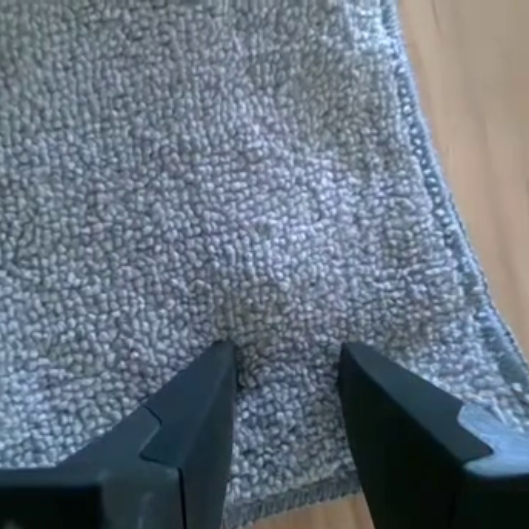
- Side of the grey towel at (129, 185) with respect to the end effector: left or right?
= left
